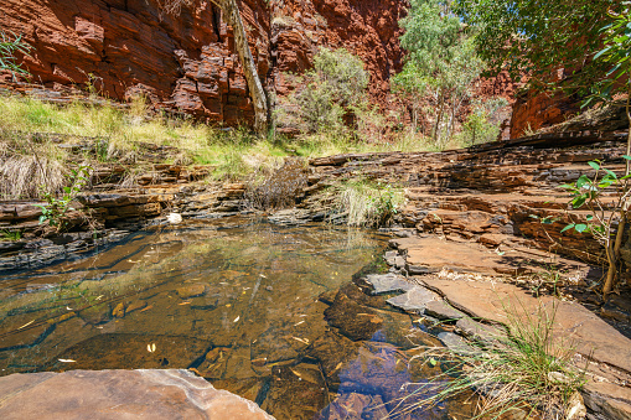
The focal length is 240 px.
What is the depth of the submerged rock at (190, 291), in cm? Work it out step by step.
Opposite edges: (177, 293), (205, 288)
True span ≈ 27.3 cm
Apparent span = sqrt((205 - 177)^2 + (293 - 288)^2) = 28 px
Distance = focal length * true span / apparent span = 240 * 27.3 / 28 = 234.0 cm
